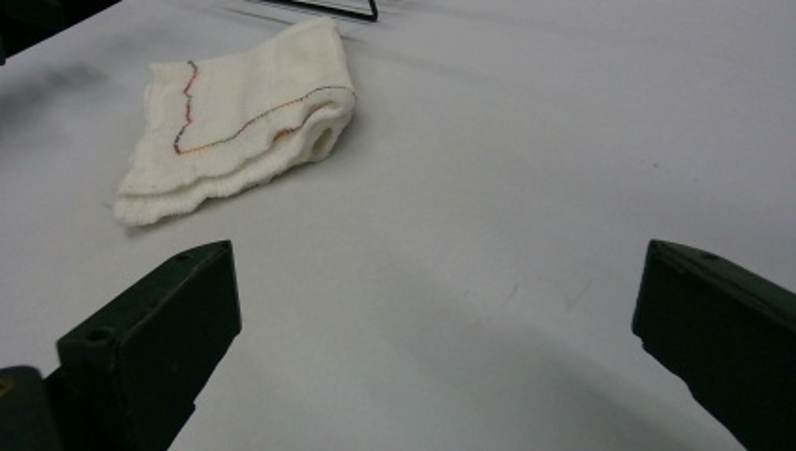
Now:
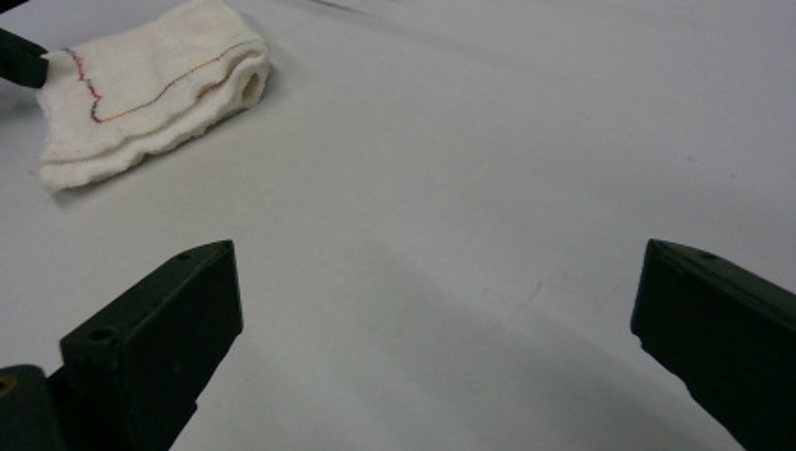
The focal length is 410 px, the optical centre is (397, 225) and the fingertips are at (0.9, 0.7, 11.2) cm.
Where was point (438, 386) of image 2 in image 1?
[421, 383]
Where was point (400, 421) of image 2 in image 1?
[386, 417]
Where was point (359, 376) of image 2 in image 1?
[349, 376]
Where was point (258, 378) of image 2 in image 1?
[256, 380]
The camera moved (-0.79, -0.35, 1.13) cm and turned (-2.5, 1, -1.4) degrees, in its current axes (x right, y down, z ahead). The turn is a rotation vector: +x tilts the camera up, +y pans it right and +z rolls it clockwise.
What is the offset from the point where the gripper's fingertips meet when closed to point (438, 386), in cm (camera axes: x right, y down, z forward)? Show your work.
Match in image 1: (421, 383)
Lens distortion: small
Corrected for the turn = (421, 383) rotated by (2.5, -1, 1.4) degrees = (410, 363)
Disparity in x = 410 - 438 = -28 px
Pixels from centre = 410 - 397 = 13 px
Depth = (focal length * move right - pixels from centre * move ahead) / disparity = (410 * (-0.79) - 13 * 1.13) / (-28) = (-323.9 - 14.69) / (-28) = -338.59 / (-28) = 12.1 cm
Right of the camera = (x - centre x) * depth / focal length = (438 - 397) * 12.1 / 410 = 1.2 cm
Down from the camera = (y - centre y) * depth / focal length = (386 - 225) * 12.1 / 410 = 4.8 cm
From the fingertips = (right, down, depth) - fingertips = (1.2, 4.8, 12.1) - (0.9, 0.7, 11.2) = (0.3, 4.1, 0.9) cm
Between the fingers? no
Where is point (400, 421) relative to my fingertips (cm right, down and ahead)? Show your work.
Match in image 1: (386, 417)
Lens distortion: small
Corrected for the turn = (386, 417) rotated by (2.5, -1, 1.4) degrees = (375, 395)
Disparity in y = 395 - 421 = -26 px
Pixels from centre = 395 - 225 = 170 px
Depth = (focal length * move down - pixels from centre * move ahead) / disparity = (410 * (-0.35) - 170 * 1.13) / (-26) = (-143.5 - 192.1) / (-26) = -335.6 / (-26) = 12.9 cm
Right of the camera = (x - centre x) * depth / focal length = (400 - 397) * 12.9 / 410 = 0.1 cm
Down from the camera = (y - centre y) * depth / focal length = (421 - 225) * 12.9 / 410 = 6.2 cm
From the fingertips = (right, down, depth) - fingertips = (0.1, 6.2, 12.9) - (0.9, 0.7, 11.2) = (-0.8, 5.5, 1.7) cm
Between the fingers? no
